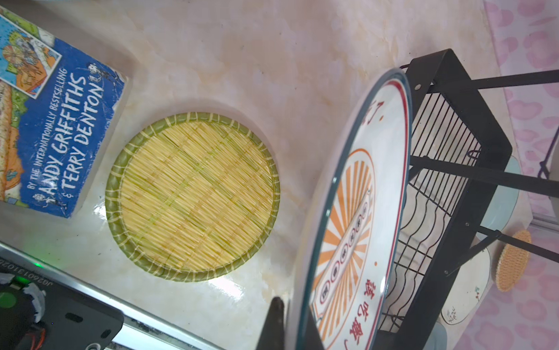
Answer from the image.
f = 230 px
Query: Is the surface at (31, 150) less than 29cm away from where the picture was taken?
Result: Yes.
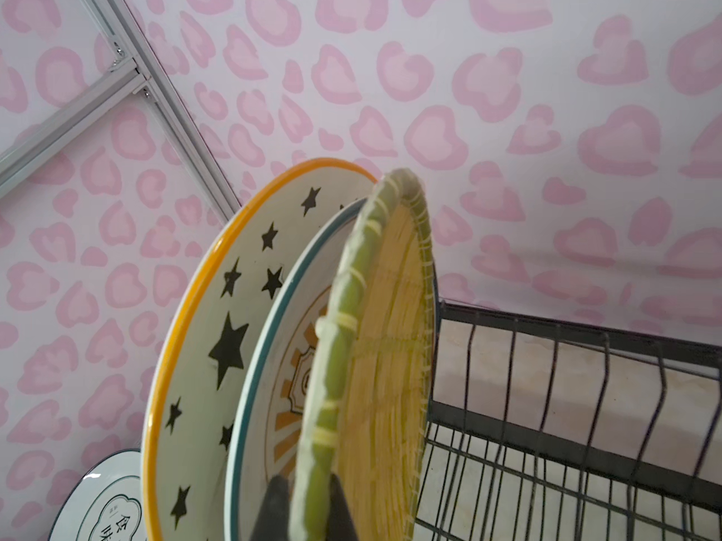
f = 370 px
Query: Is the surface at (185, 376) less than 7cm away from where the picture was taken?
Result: No.
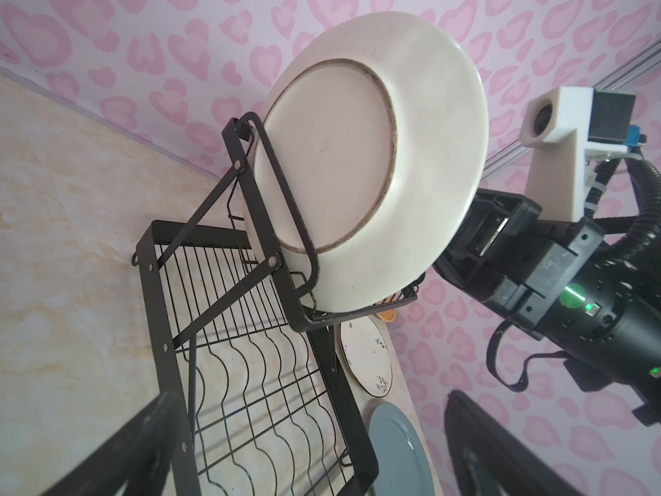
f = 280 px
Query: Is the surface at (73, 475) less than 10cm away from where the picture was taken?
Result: Yes.
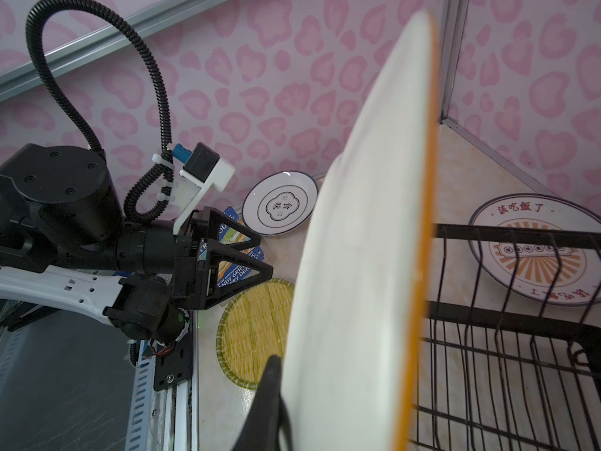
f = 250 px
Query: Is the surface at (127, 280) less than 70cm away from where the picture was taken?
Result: Yes.
